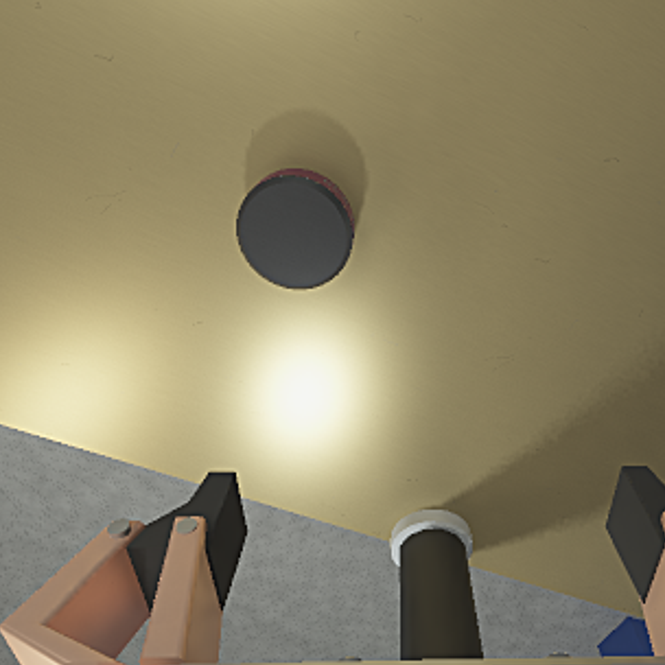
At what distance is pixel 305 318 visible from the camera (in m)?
0.47

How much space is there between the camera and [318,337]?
47.5 cm

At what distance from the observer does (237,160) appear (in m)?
0.41

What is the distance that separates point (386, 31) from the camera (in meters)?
0.37

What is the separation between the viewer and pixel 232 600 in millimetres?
1659

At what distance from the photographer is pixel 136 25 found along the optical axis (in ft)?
1.26

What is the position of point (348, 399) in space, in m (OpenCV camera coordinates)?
(0.018, 0.065, 0.502)

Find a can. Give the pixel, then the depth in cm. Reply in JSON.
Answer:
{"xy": [296, 228], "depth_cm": 39.7}

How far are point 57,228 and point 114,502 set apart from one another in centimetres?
123.4

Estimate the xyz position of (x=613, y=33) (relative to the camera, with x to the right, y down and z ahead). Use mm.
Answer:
(189, -198, 350)

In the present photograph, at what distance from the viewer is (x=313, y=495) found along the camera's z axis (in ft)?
1.84

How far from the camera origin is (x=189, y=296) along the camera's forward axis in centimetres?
47.0
